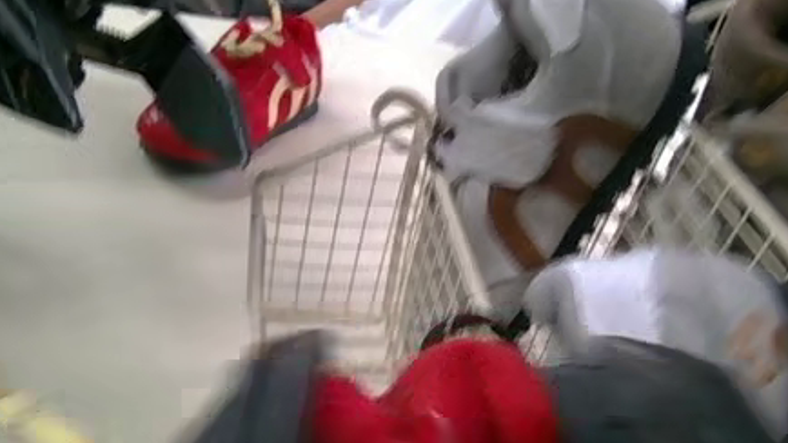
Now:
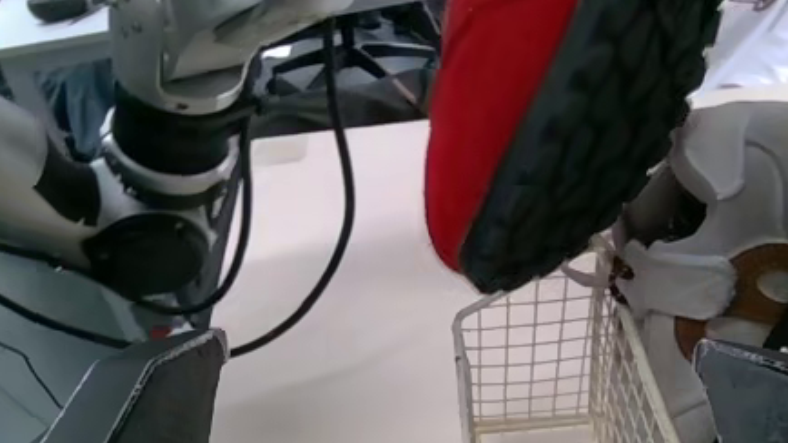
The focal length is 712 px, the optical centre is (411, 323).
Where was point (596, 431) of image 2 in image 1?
[388, 330]
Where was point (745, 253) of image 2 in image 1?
[568, 119]
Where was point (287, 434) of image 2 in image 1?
[37, 305]
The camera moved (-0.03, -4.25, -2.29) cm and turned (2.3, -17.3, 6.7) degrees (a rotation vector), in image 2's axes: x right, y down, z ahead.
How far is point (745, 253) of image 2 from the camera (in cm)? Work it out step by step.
Match in image 1: (568, 119)
Lens distortion: small
With the camera's turn undone = (568, 119) rotated by (-2.3, 17.3, -6.7) degrees = (786, 96)
Disparity in y = 96 - 253 = -157 px
Pixels from centre = 96 - 323 = -227 px
Depth = (focal length × move down - pixels from centre × move ahead) / disparity = (712 × (-4.25) - (-227) × (-2.29)) / (-157) = (-3026 - 519.83) / (-157) = -3545.83 / (-157) = 22.6 cm
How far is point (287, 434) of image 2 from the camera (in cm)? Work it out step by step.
Match in image 1: (37, 305)
Lens distortion: small
With the camera's turn undone = (37, 305) rotated by (-2.3, 17.3, -6.7) degrees = (282, 362)
Disparity in y = 362 - 434 = -72 px
Pixels from centre = 362 - 323 = 39 px
Depth = (focal length × move down - pixels from centre × move ahead) / disparity = (712 × (-4.25) - 39 × (-2.29)) / (-72) = (-3026 - (-89.31)) / (-72) = -2936.69 / (-72) = 40.8 cm
